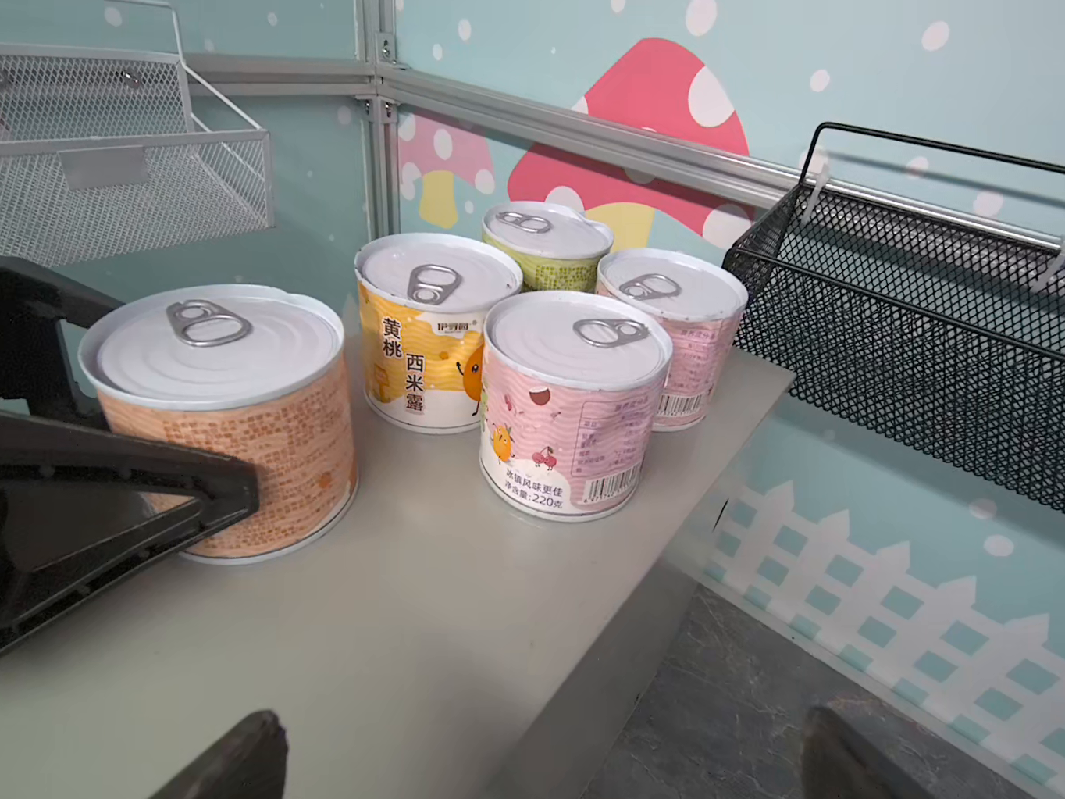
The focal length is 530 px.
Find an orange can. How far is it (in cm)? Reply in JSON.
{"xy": [226, 422], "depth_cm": 15.6}
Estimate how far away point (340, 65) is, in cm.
62.0
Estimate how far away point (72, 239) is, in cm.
38.2
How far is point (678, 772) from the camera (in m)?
0.489
